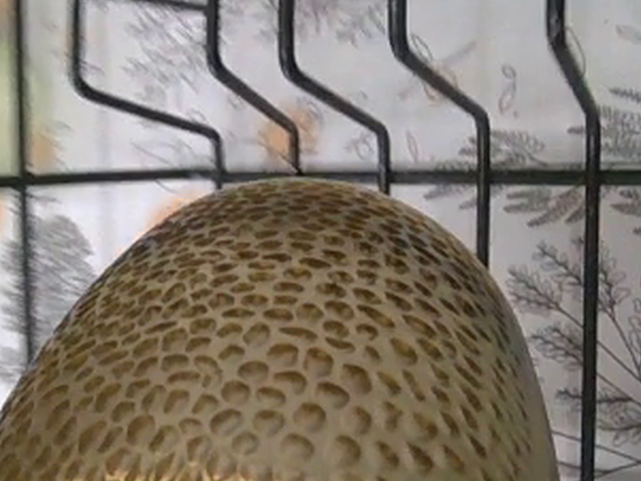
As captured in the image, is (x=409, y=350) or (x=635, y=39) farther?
(x=635, y=39)

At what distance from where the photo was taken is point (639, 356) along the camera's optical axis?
0.218 metres

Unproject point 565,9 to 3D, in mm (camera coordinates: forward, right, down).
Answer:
(219, 62, -59)

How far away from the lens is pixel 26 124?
0.301 metres

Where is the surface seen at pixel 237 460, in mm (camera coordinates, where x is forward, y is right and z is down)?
(60, -6, 16)

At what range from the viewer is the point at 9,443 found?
6.8 cm

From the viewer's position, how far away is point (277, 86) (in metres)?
0.255

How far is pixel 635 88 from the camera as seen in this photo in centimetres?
21.4

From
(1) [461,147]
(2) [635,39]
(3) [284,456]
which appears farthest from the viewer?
(1) [461,147]

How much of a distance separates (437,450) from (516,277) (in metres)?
0.168

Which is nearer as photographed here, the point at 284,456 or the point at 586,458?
the point at 284,456

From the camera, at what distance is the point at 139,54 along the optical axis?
0.276m

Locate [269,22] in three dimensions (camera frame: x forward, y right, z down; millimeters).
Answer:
(255, -16, -67)

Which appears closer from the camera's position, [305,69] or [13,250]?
[305,69]

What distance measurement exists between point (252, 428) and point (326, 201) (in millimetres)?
36

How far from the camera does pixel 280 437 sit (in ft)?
0.204

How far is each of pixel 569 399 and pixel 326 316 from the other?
0.170 m

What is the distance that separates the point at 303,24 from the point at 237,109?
0.110 ft

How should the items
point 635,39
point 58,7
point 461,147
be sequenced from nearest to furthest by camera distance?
point 635,39
point 461,147
point 58,7

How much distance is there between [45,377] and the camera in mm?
74

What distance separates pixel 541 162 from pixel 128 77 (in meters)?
0.139

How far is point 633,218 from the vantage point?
216mm

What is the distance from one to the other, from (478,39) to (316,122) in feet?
0.171
